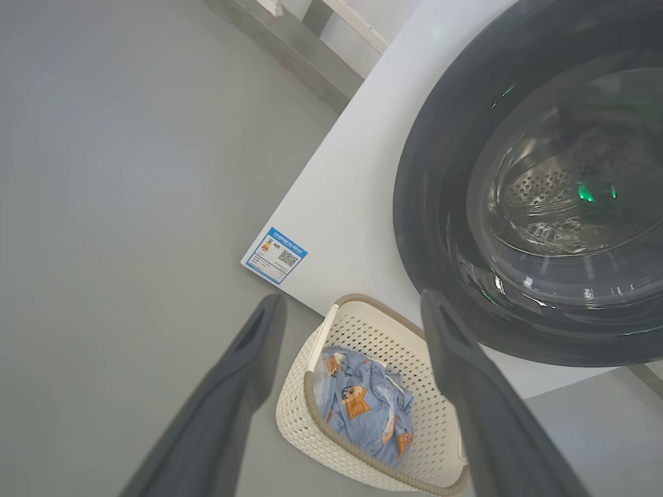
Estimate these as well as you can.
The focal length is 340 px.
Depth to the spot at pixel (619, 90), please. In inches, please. 12 inches
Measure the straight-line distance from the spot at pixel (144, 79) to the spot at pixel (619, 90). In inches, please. 32 inches
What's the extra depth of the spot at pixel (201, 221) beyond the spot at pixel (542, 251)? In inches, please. 6 inches
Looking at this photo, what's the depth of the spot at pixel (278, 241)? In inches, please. 20 inches
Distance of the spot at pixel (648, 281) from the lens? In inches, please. 16 inches
